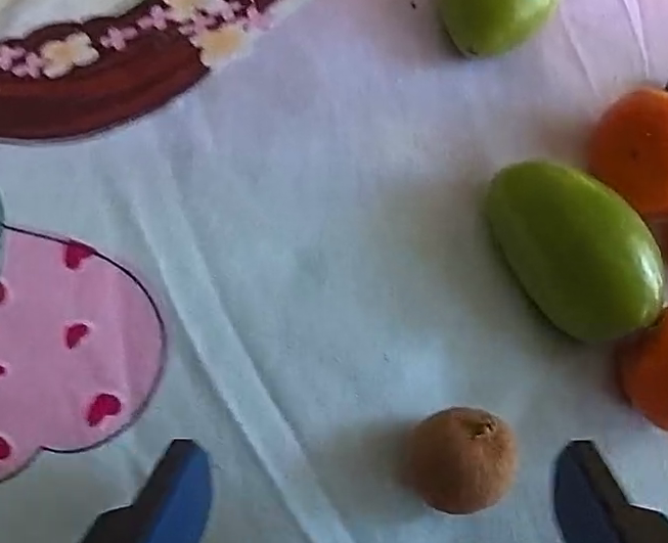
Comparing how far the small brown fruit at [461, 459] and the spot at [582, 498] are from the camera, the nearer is the spot at [582, 498].
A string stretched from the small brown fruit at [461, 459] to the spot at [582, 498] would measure 3.6 cm.
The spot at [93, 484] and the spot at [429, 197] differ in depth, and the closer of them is the spot at [93, 484].
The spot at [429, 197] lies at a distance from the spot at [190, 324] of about 7.3 cm.
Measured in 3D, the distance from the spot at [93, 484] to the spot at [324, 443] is 5.6 cm.
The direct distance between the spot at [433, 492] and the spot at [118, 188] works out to 10.9 cm.
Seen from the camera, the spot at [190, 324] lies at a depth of 14.8 cm.
